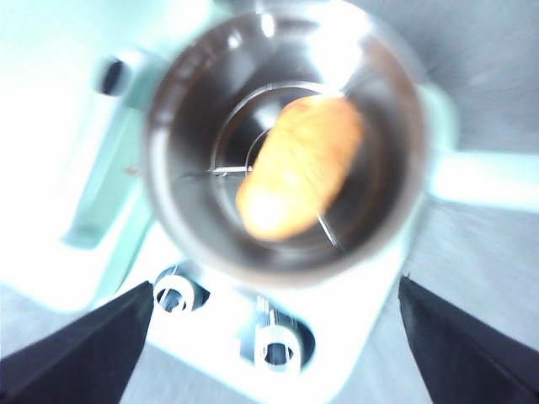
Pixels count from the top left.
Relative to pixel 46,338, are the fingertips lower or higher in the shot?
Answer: higher
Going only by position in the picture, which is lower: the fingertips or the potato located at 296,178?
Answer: the fingertips
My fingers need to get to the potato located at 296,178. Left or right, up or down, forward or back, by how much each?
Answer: 1.0 centimetres to the right, 0.9 centimetres up, 9.0 centimetres forward
